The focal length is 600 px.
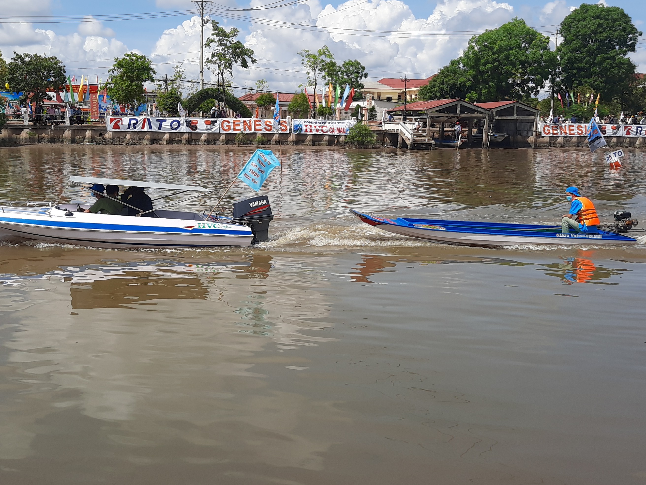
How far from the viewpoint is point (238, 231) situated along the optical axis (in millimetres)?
13652

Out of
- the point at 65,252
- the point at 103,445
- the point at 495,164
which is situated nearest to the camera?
the point at 103,445

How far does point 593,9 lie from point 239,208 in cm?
8003

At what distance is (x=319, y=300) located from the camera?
10.1m

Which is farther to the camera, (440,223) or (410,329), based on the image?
(440,223)

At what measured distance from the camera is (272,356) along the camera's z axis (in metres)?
7.52

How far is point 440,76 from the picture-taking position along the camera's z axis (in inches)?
3095

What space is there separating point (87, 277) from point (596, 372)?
8.51 meters

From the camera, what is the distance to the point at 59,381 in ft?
21.2

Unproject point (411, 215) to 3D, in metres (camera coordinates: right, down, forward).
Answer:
(3.03, -0.95, 20.92)

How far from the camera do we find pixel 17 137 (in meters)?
52.2

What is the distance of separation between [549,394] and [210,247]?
8688mm

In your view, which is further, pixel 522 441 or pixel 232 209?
pixel 232 209

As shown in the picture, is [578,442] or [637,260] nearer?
[578,442]

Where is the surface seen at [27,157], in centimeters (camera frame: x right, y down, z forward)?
(-2041, -583, 3927)

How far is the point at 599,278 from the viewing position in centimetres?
1229

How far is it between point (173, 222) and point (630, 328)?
9072 mm

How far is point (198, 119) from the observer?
57.3 m

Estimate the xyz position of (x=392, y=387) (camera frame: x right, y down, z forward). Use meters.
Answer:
(0.75, 1.59, 6.75)

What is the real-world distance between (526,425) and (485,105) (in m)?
65.2

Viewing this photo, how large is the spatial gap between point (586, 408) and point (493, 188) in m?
23.8

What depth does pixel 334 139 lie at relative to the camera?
2415 inches

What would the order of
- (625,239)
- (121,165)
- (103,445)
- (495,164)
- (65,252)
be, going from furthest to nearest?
(495,164) → (121,165) → (625,239) → (65,252) → (103,445)
